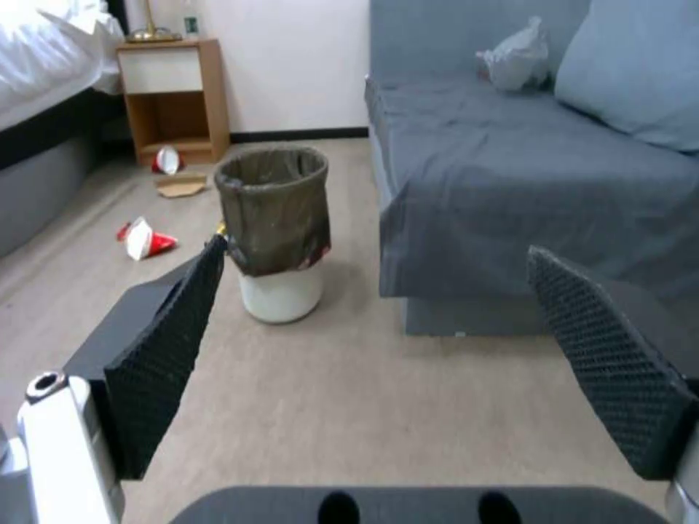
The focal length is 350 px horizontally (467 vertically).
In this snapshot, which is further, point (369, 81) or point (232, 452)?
point (369, 81)

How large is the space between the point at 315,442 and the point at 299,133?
65.86 inches

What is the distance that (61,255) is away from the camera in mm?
1109

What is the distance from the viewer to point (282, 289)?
0.797 m

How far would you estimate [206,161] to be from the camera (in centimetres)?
177.4

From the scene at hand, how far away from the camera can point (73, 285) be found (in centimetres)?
98.0

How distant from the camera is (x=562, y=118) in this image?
94.5 cm

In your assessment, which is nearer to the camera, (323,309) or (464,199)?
(464,199)

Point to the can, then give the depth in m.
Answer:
(276, 219), 0.730 m

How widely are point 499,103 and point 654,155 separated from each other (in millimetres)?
465

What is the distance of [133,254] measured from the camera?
1.071m

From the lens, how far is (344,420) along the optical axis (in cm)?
63.1

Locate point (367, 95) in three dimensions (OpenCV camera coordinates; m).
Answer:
(0.070, -0.544, 1.554)

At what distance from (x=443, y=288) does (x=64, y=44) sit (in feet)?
4.961

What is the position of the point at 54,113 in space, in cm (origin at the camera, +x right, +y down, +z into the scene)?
(-111.3, -41.6, 132.4)

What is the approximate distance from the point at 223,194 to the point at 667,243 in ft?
2.830

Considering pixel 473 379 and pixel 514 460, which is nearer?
pixel 514 460

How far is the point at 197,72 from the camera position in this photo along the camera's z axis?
5.295 feet
